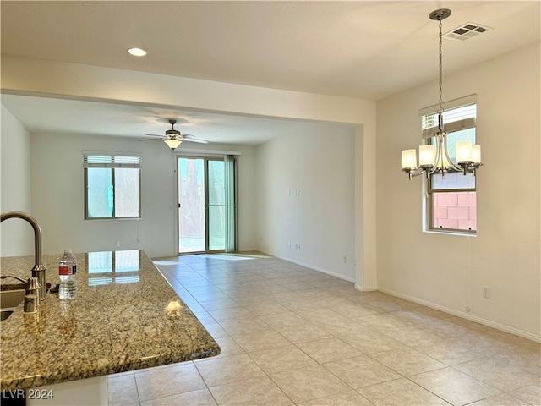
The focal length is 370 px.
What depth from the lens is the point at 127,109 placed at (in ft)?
17.3

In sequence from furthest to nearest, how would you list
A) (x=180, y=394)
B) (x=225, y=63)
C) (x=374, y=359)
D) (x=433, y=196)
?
1. (x=433, y=196)
2. (x=225, y=63)
3. (x=374, y=359)
4. (x=180, y=394)

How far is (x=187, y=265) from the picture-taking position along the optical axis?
7.13 meters

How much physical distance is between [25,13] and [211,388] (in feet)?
9.64

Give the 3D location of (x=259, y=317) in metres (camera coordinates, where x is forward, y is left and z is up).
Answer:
(3.96, 0.11, -1.24)

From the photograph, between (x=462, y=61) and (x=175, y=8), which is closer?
(x=175, y=8)

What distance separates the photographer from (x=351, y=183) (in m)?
5.66

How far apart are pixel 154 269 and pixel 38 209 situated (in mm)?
6312

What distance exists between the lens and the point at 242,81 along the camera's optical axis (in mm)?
4105

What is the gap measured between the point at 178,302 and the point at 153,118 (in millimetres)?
4995

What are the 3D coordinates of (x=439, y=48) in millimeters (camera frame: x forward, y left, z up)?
(3092, -1434, 1305)

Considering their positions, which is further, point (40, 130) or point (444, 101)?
point (40, 130)

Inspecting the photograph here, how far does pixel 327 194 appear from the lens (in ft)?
20.6

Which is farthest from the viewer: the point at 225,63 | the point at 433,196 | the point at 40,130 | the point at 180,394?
the point at 40,130

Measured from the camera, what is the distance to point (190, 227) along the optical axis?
8516 millimetres

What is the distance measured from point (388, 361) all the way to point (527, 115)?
8.09ft

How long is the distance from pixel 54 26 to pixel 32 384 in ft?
9.33

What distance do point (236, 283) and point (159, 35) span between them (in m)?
3.67

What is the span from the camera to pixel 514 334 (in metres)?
3.37

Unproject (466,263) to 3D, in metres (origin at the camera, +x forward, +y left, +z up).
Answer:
(3.83, -2.05, -0.63)

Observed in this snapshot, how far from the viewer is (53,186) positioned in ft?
23.8

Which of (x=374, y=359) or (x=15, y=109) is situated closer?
(x=374, y=359)

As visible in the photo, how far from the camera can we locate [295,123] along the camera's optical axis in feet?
21.1
